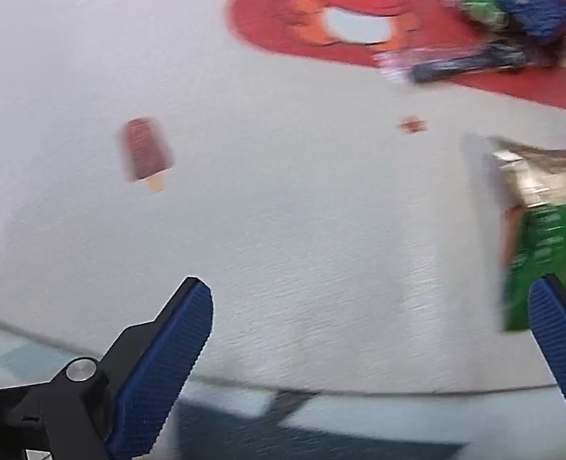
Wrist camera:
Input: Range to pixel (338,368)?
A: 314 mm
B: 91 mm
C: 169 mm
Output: C
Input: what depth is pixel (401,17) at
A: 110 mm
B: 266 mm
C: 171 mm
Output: B
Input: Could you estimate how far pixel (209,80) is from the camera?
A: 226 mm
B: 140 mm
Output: A
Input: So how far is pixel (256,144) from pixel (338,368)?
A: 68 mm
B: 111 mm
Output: B
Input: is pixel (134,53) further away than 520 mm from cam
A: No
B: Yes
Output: A
